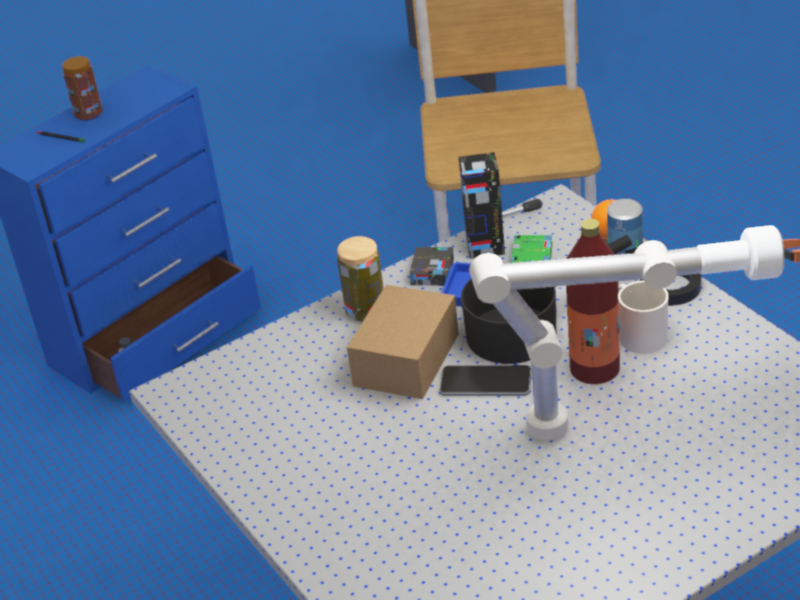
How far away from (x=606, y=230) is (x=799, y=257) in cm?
62.8

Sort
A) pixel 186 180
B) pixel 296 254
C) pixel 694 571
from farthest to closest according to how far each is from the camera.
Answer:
pixel 296 254 > pixel 186 180 > pixel 694 571

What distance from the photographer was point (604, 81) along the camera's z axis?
16.685 feet

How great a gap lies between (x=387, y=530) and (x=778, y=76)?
300.4 cm

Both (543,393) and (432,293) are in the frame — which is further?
(432,293)

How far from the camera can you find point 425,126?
4099 mm

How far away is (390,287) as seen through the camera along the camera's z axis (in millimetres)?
2838

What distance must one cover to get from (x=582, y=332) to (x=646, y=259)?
9.55 inches

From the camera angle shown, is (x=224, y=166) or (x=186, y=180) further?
(x=224, y=166)

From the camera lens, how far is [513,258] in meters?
2.978

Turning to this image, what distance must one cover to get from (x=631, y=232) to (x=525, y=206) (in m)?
0.293

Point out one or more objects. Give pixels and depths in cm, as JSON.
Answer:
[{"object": "box", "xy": [403, 341], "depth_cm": 271.1}, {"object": "mug", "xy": [642, 318], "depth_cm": 271.1}]

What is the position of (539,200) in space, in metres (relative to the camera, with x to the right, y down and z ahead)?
(0.281, -0.200, 3.135)

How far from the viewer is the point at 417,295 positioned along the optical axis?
2.811 m

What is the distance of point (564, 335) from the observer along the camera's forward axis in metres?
2.823

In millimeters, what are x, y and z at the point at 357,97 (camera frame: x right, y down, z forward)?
(-141, -672, 5168)

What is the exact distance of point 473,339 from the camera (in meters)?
2.785

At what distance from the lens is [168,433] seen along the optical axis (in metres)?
2.722
